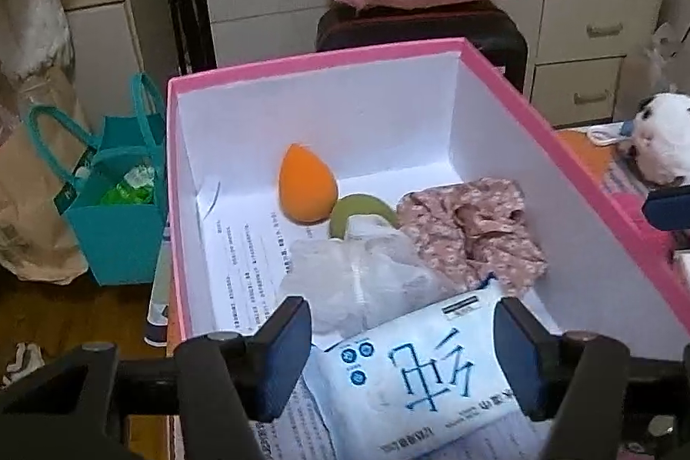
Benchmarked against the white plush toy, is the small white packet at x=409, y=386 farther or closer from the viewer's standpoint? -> closer
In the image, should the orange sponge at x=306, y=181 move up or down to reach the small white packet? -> down
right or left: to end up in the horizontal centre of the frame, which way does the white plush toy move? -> left
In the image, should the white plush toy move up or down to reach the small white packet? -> down
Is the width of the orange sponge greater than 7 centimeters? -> No.
